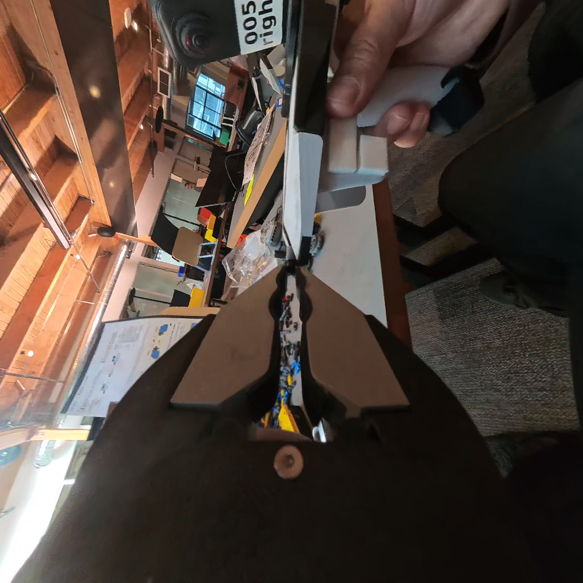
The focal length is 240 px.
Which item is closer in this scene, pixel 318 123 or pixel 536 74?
pixel 318 123

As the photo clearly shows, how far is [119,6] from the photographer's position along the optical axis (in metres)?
4.317

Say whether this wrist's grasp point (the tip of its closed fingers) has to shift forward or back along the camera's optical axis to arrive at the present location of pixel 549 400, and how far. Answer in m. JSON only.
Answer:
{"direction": "forward", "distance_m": 0.454}

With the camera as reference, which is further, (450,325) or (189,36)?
(450,325)

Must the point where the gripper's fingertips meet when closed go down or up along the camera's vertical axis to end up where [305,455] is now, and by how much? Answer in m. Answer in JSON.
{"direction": "down", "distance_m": 0.049}

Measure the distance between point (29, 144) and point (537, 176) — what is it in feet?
18.972

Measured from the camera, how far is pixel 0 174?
3.271 m

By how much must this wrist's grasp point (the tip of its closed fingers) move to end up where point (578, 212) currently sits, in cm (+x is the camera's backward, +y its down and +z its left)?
(-7.5, -5.9, -26.7)

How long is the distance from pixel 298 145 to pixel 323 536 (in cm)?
13.9

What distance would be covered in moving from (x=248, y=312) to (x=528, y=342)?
2.914 ft

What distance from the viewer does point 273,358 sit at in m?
0.077

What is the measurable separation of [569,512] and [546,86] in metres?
0.702

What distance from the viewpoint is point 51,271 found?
4780 mm

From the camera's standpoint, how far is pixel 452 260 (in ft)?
2.942

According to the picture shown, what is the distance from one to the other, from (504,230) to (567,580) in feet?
1.085

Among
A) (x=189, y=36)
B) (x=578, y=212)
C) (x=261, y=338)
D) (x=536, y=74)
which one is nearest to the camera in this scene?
(x=261, y=338)

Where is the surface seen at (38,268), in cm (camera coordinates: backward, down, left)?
(-468.5, -44.5, 484.2)

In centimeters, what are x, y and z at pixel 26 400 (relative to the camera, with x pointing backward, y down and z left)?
(-490.9, 219.1, 532.3)

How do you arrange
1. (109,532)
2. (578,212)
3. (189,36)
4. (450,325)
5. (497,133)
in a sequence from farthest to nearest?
1. (450,325)
2. (497,133)
3. (578,212)
4. (189,36)
5. (109,532)

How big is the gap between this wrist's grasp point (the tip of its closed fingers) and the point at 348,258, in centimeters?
20.2

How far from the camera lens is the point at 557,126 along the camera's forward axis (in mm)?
224

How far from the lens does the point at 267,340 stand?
8.3 centimetres

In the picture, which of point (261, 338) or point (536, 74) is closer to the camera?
point (261, 338)

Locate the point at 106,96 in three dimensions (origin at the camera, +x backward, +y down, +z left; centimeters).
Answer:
(-364.8, -291.0, 276.5)

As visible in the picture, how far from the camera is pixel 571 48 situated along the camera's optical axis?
41.4 centimetres

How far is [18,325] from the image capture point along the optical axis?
429.3cm

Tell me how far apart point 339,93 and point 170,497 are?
165mm
